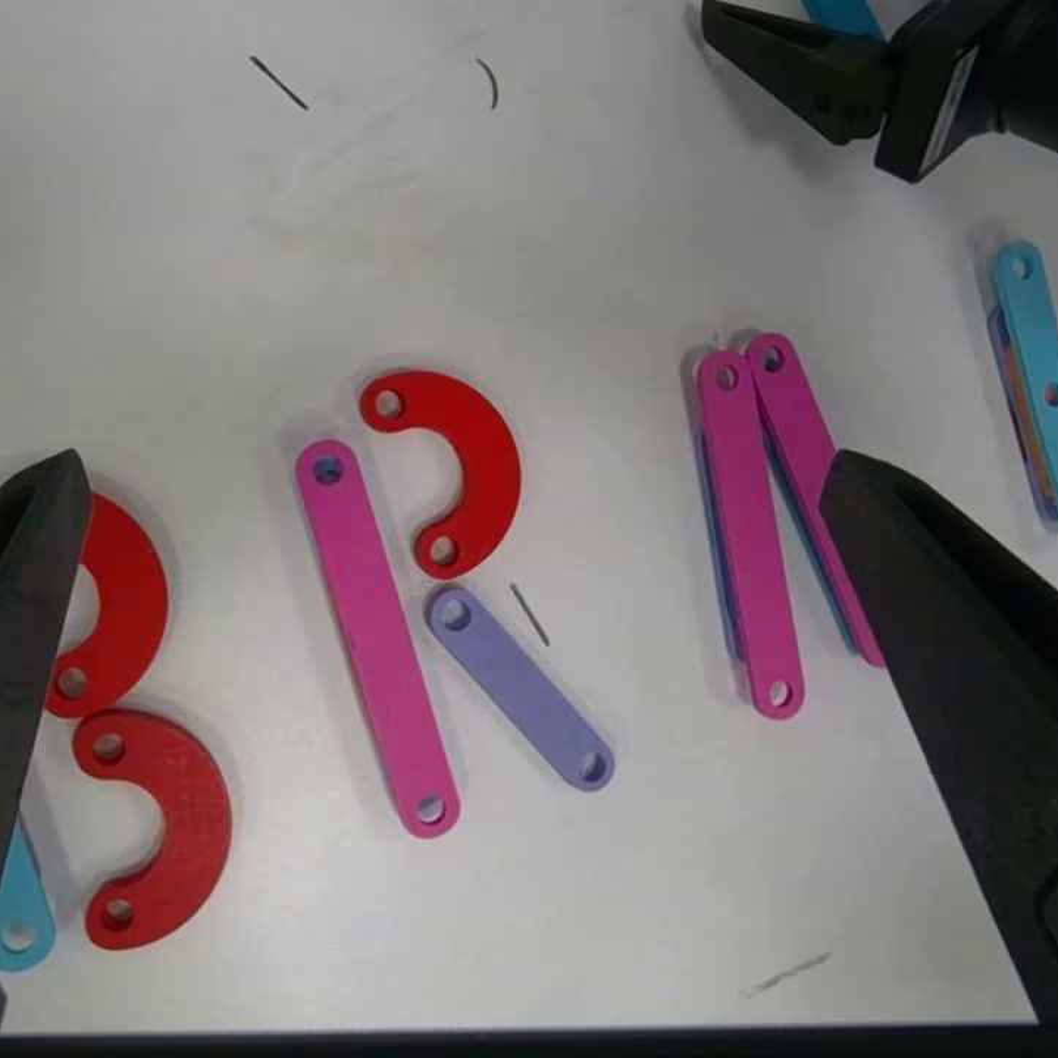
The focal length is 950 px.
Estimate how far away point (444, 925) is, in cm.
31.4
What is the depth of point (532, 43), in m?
0.323
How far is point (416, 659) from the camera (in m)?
0.303
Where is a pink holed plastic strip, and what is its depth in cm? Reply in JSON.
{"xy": [375, 629], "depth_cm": 29.9}
